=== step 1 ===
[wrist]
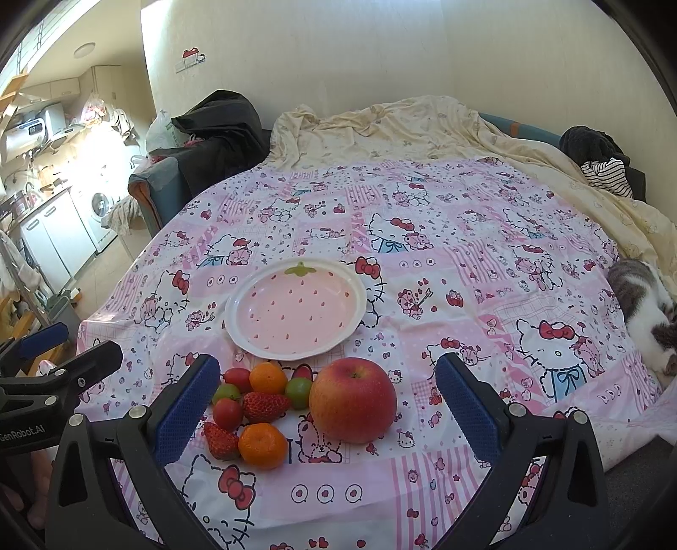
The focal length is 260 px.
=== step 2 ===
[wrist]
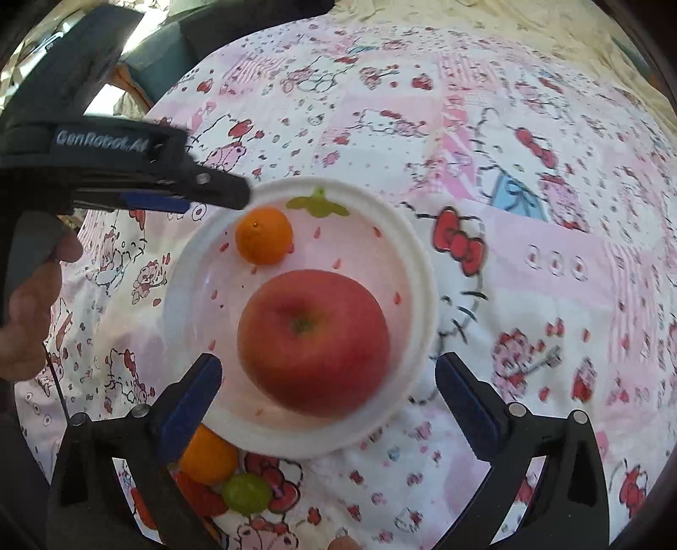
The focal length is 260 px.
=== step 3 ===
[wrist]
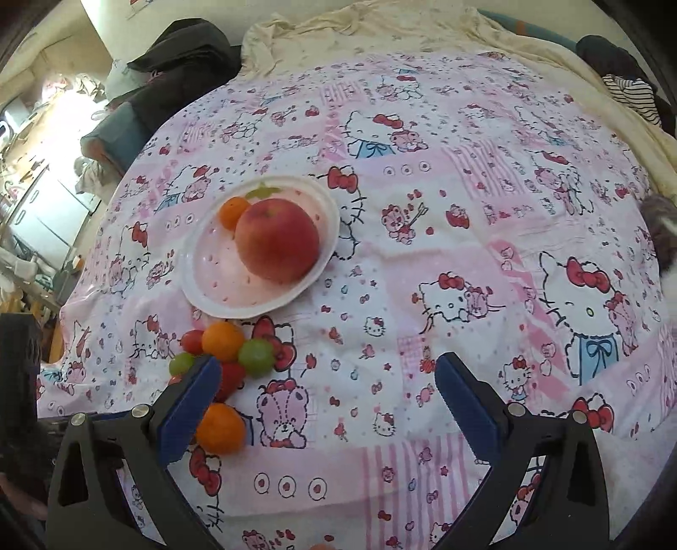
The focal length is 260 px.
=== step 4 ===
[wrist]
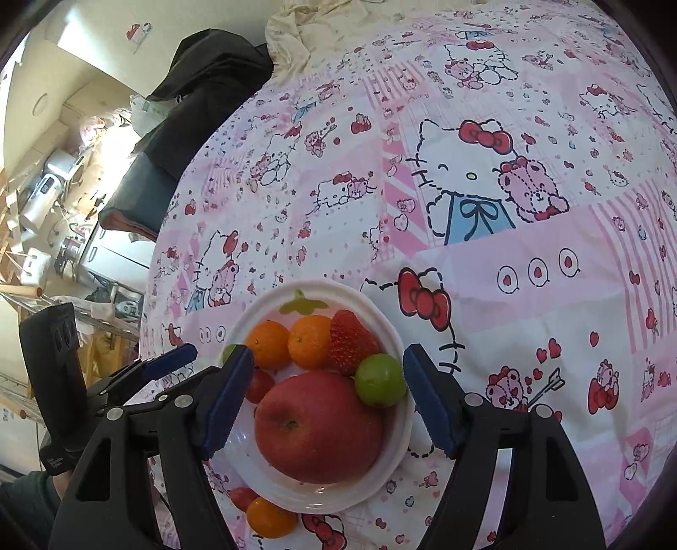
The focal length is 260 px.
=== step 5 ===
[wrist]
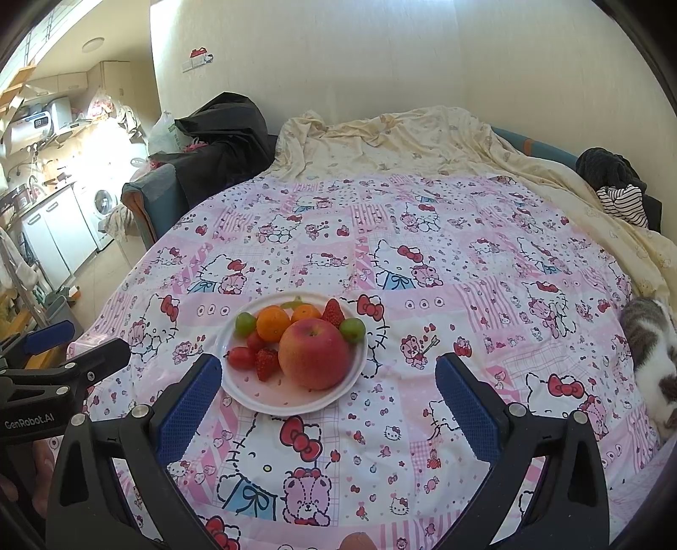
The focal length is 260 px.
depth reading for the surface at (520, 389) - 22 cm
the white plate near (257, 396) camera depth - 28 cm
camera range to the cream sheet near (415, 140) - 117 cm
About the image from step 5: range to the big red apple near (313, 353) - 26 cm
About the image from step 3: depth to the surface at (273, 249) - 23 cm
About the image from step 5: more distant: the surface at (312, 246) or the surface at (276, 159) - the surface at (276, 159)
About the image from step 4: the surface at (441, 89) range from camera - 21 cm
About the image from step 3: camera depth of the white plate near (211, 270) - 30 cm
